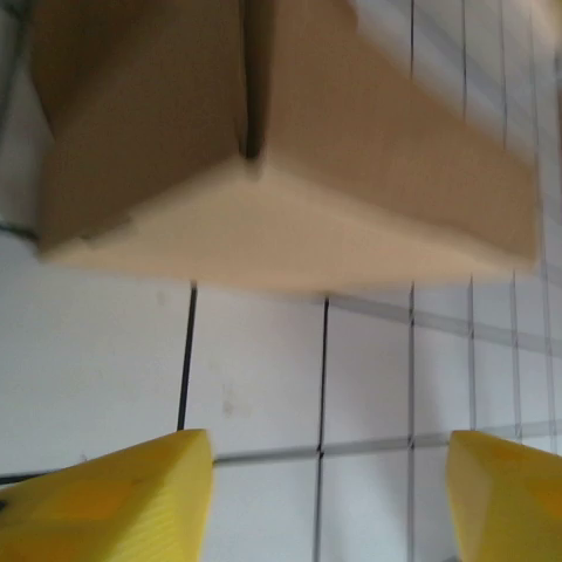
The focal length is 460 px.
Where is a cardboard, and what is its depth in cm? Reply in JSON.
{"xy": [244, 145], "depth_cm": 9.9}
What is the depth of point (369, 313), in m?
0.349
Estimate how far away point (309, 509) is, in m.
0.286
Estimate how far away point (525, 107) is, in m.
0.632
